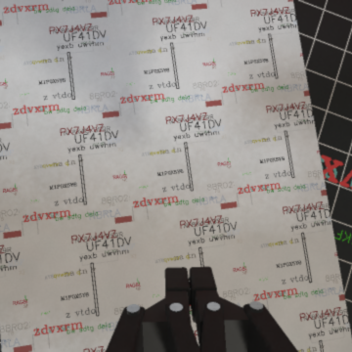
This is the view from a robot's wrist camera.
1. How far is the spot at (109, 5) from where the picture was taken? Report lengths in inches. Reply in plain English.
Maybe 8.8 in.
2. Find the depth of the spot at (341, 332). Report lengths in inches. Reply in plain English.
8.6 in.
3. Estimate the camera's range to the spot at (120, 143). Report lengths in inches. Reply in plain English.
I'd say 8.4 in.
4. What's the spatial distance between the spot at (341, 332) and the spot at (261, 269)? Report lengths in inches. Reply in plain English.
It comes to 2.5 in.
